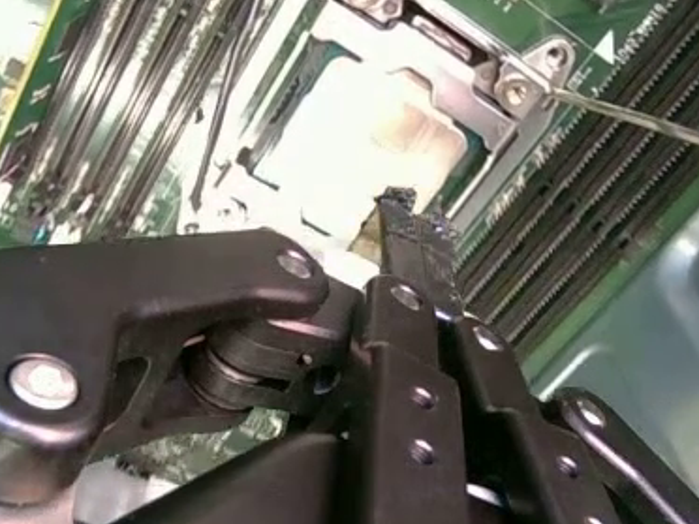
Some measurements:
Looking through the camera, pixel (235, 292) is about ten centimetres away.
From the lens, pixel (427, 143) is about twenty centimetres away.
Pixel (350, 361) sits eleven centimetres from the camera.
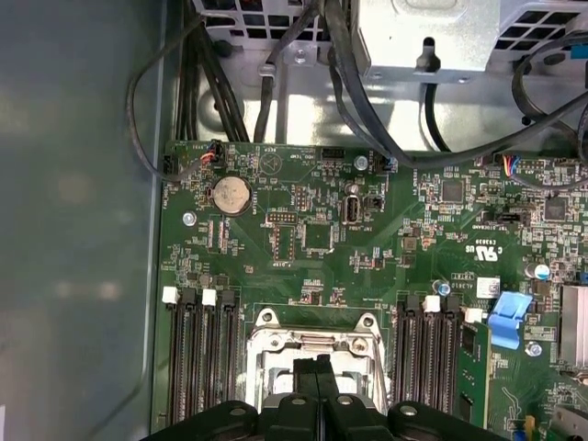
Looking through the camera, pixel (354, 314) is about twenty centimetres away.
From the lens, pixel (298, 294) is about twenty centimetres away.
Pixel (162, 375) sits twenty centimetres from the camera.
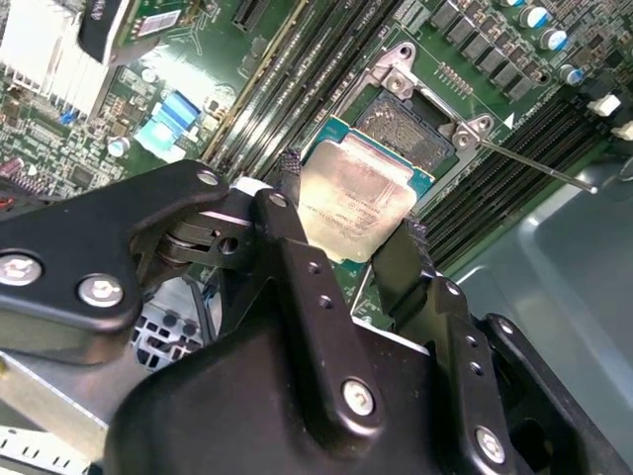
Looking through the camera, pixel (613, 199) is about nineteen centimetres away.
From the lens, pixel (465, 459) is about six centimetres away.
Pixel (570, 246) sits twenty centimetres from the camera.
